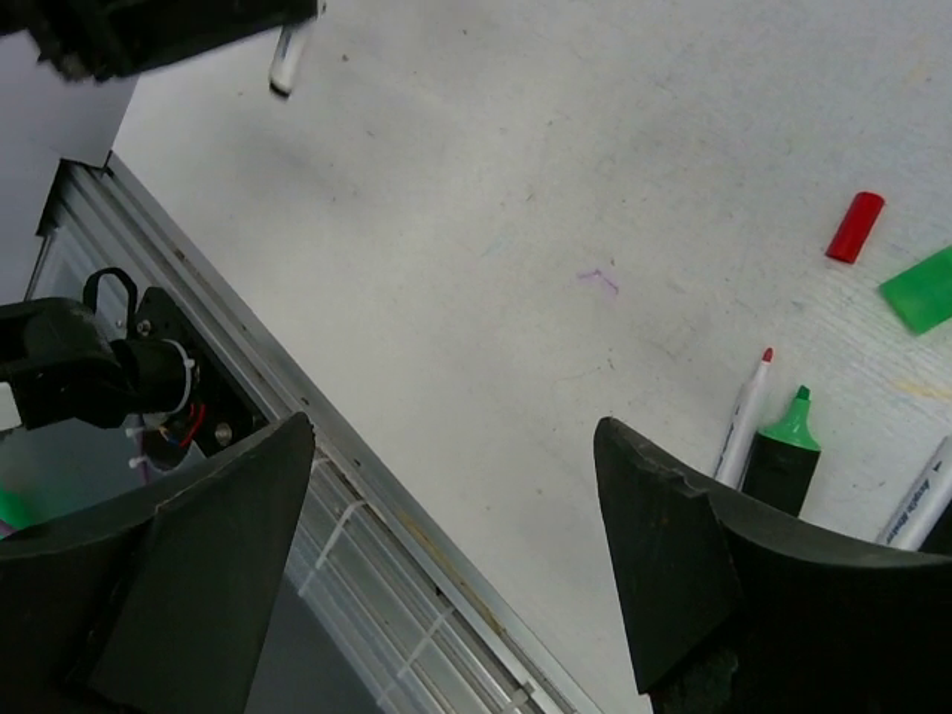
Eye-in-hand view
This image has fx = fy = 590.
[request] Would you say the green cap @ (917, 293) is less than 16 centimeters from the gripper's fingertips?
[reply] Nope
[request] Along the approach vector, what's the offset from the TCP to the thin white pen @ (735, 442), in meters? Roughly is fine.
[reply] 0.07 meters
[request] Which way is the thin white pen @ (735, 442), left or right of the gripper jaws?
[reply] Right
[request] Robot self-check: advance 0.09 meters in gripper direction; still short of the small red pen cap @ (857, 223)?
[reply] Yep
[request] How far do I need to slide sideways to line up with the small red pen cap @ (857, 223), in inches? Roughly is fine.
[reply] 7 inches right
